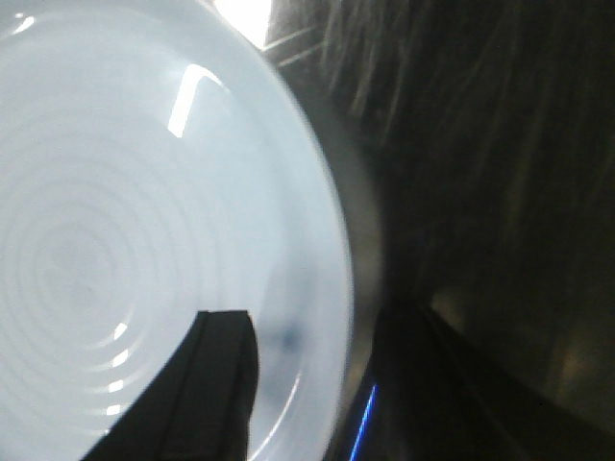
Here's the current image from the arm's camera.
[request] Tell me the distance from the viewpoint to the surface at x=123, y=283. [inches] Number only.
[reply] 6.3
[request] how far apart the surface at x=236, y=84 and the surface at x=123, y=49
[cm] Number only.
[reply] 4.3
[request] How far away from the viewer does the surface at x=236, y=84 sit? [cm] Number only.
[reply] 14.6
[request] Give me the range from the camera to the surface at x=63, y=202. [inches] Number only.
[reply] 6.6
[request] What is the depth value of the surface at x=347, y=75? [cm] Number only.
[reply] 13.8
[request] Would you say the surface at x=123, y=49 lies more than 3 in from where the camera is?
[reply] Yes.
